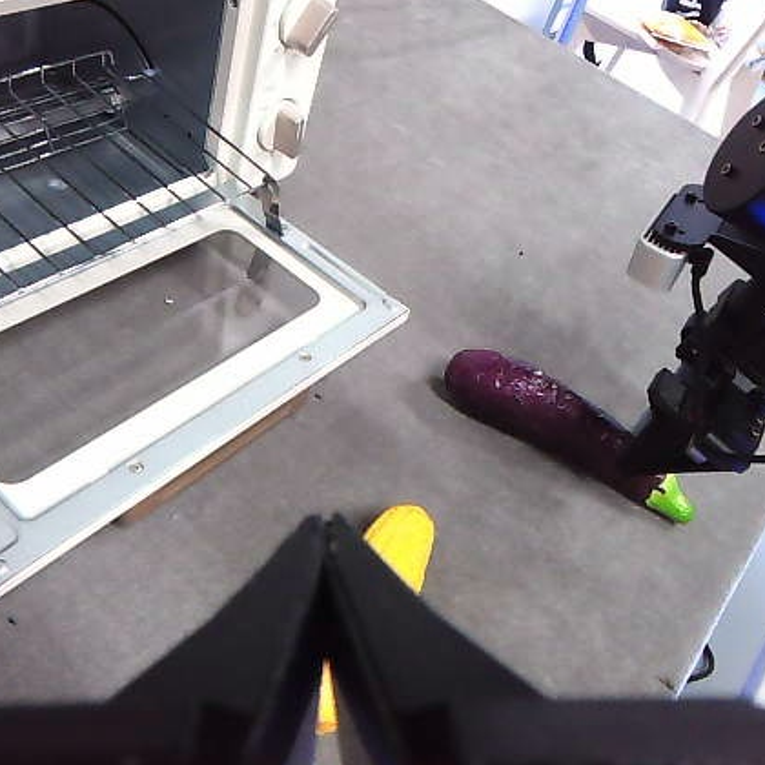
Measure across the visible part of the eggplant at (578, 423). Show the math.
True size ≈ 4.1 cm
Edge pixels: (559, 460), (590, 402)
Size in the image = √((590 − 559)² + (460 − 402)²) = 66 px
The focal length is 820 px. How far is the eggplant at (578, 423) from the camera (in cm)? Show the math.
Distance from the camera = focal length × true size / size in the image = 820 × 4.1 / 66 = 50.9 cm
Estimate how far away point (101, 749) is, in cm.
5.3
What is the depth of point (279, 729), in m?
0.085
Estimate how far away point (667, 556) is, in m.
0.491
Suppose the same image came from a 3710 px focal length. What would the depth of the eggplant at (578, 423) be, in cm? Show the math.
Distance from the camera = focal length × true size / size in the image = 3710 × 4.1 / 66 = 230.5 cm
